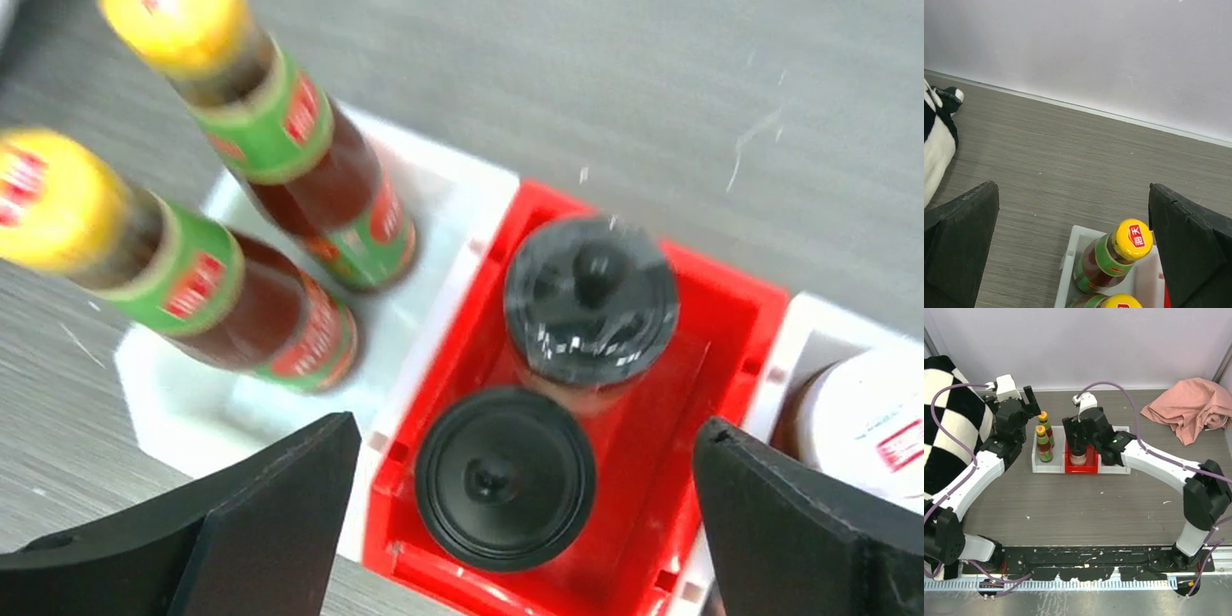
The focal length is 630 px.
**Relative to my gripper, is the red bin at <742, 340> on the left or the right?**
right

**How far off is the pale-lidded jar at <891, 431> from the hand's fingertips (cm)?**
14.6cm

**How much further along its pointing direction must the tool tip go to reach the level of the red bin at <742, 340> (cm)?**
8.7cm

